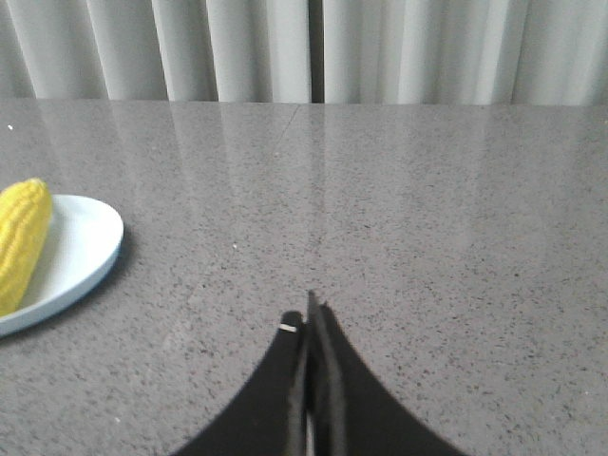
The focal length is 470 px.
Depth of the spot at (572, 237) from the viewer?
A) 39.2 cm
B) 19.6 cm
A) 39.2 cm
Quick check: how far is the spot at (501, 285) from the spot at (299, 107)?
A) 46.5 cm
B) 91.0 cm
A) 46.5 cm
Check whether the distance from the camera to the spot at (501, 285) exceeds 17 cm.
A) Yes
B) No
A) Yes
